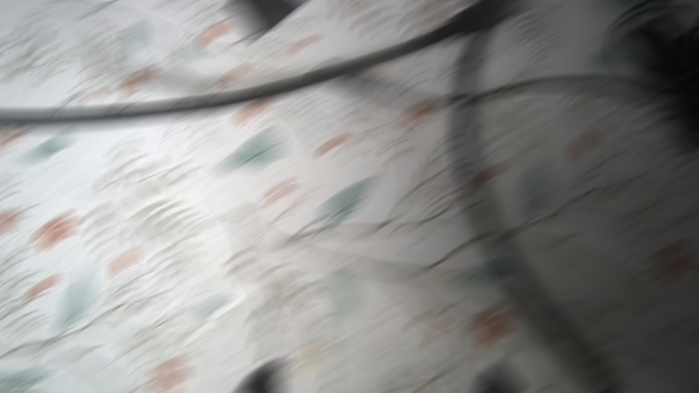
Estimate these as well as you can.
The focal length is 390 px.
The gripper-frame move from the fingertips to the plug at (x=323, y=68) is 2.8cm left, 3.6cm up and 15.5cm forward.
